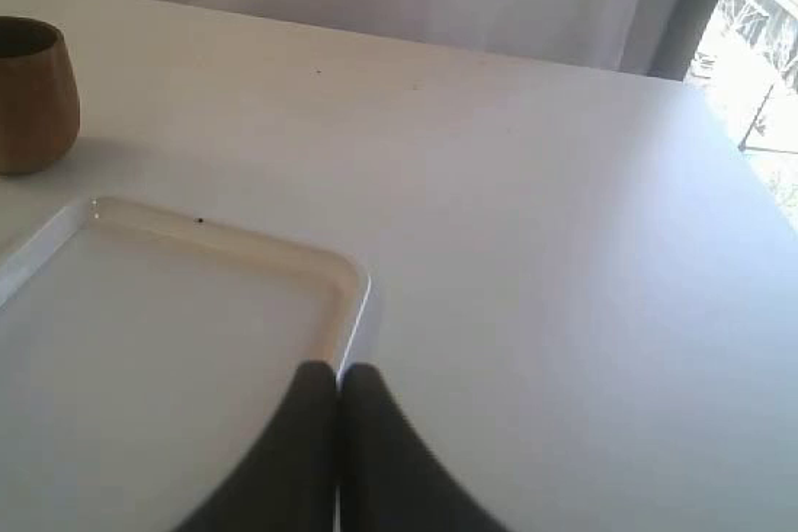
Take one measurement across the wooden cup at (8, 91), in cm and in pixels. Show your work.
Physical span ≈ 9.6 cm
Endpoints: (1, 16), (16, 174)
Span in the image = √((16 − 1)² + (174 − 16)²) = 159 px
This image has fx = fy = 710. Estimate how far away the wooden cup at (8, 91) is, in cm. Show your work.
Depth = focal length × physical span ÷ span in the image = 710 × 9.6 ÷ 159 = 42.9 cm
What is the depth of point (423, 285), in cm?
39.7
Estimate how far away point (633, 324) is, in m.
0.388
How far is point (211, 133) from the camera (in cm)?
51.6
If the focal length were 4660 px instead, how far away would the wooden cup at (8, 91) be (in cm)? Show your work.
Depth = focal length × physical span ÷ span in the image = 4660 × 9.6 ÷ 159 = 281.4 cm
